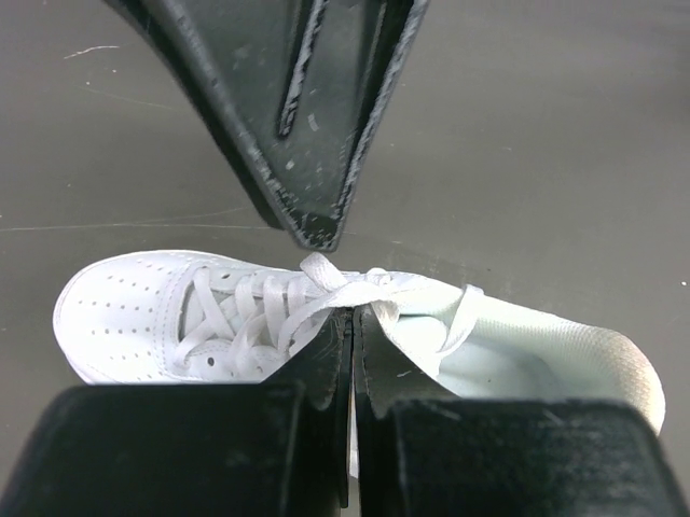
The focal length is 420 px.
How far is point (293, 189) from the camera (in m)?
0.112
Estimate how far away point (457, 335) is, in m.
0.170
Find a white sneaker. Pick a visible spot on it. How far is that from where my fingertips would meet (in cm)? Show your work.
Where the fingertips would meet: pixel (353, 313), depth ≈ 14.9 cm
White sneaker: pixel (149, 317), depth ≈ 20.2 cm
Ahead = object depth − fingertip depth = 20.2 − 14.9 = 5.3 cm
Right of the fingertips ≈ -9.8 cm
Down from the fingertips ≈ 0.9 cm
Distance = √(ahead² + right² + down²) = √(5.3² + (-9.8)² + 0.9²) = 11.2 cm
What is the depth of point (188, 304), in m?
0.197
